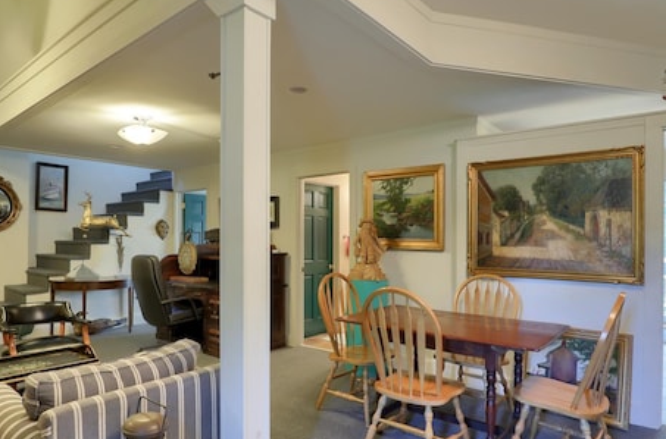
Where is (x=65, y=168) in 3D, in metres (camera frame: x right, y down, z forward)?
(-4.06, -0.77, 6.33)

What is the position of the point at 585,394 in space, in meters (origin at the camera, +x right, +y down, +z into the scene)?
(1.35, 0.95, 2.39)

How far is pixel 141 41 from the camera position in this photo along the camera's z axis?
237cm

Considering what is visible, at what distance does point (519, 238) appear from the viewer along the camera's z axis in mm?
3629

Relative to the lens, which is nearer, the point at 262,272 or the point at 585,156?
the point at 262,272

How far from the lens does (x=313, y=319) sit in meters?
5.65

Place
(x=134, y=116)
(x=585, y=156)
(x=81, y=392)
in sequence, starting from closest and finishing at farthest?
(x=81, y=392) < (x=585, y=156) < (x=134, y=116)

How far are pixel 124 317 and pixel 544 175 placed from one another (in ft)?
18.6

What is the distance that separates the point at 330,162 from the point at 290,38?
8.51 feet

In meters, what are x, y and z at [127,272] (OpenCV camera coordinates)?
(-3.01, 0.77, 6.07)

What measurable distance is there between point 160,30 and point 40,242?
207 inches

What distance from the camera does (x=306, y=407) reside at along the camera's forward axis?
3.22 meters

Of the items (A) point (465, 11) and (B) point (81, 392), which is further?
(A) point (465, 11)

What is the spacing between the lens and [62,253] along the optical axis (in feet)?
19.8

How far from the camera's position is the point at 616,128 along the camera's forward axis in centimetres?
325

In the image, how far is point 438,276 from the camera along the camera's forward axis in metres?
4.21

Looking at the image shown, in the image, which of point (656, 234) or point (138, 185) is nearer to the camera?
point (656, 234)

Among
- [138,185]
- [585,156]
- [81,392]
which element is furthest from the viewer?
[138,185]

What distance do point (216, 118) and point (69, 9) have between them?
1.40 metres

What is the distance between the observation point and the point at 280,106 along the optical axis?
366 centimetres

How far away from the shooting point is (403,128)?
4435 mm

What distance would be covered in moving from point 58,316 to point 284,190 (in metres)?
2.84

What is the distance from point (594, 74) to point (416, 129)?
5.11 ft
